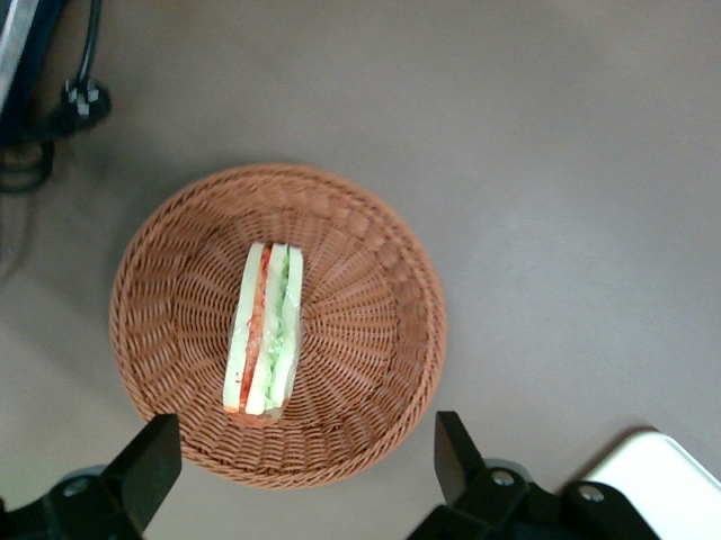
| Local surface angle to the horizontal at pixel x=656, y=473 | 1° |
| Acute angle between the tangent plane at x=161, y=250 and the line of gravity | 26° |
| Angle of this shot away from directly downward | 8° |
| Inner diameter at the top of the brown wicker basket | 27.3 cm |
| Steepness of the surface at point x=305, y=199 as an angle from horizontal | 58° |
